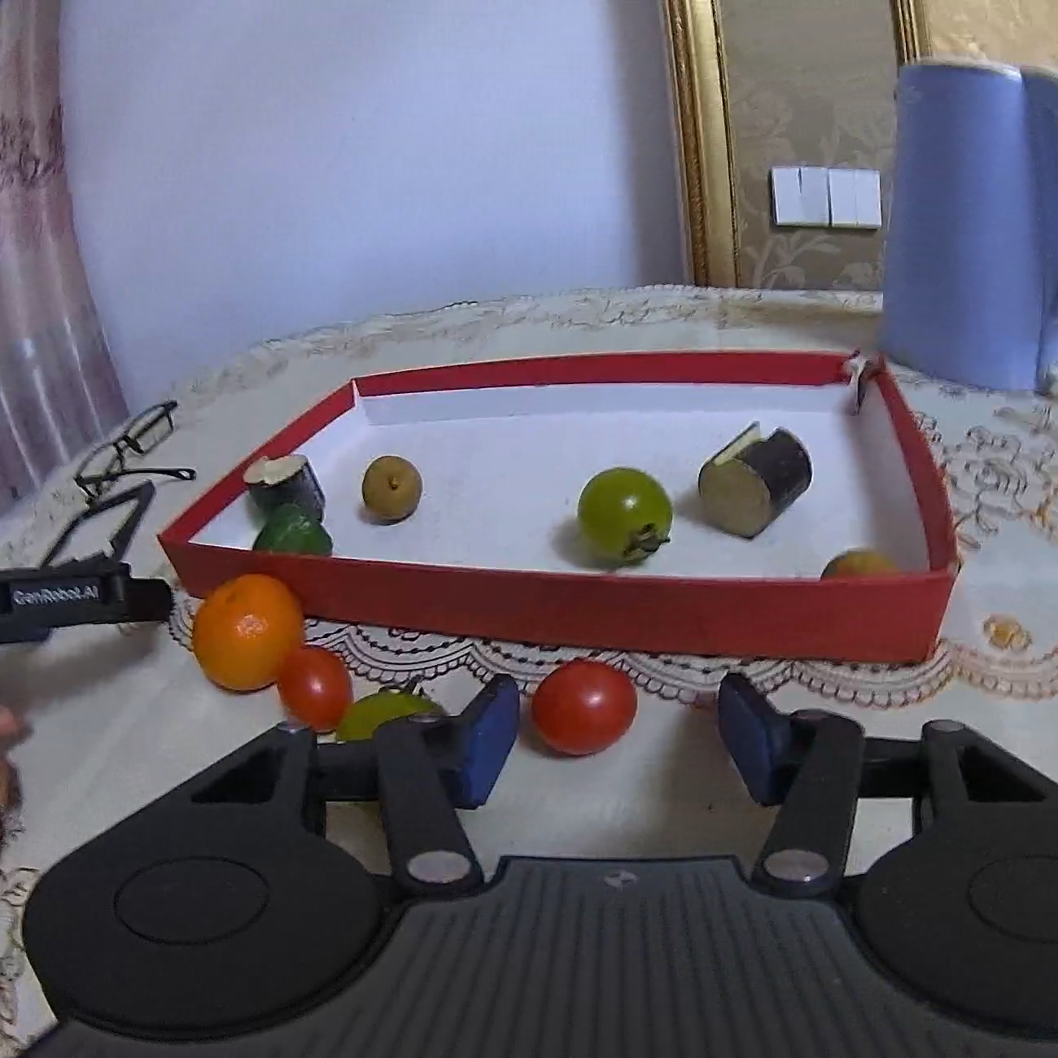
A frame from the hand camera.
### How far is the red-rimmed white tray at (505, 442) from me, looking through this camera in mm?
around 319 millimetres

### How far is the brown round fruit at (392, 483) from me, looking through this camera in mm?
around 252 millimetres

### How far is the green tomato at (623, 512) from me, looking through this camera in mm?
around 208 millimetres

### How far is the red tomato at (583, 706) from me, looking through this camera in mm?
around 148 millimetres

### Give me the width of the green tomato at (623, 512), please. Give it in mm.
around 32 millimetres

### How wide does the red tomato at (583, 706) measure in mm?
around 27 millimetres

